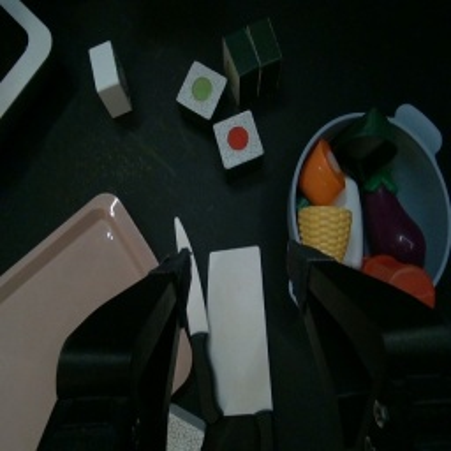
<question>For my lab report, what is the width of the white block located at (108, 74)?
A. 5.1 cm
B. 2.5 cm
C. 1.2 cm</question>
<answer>B.</answer>
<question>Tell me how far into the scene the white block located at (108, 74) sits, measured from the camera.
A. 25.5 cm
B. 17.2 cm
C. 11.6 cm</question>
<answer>A.</answer>
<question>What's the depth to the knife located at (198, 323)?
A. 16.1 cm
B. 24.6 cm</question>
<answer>B.</answer>
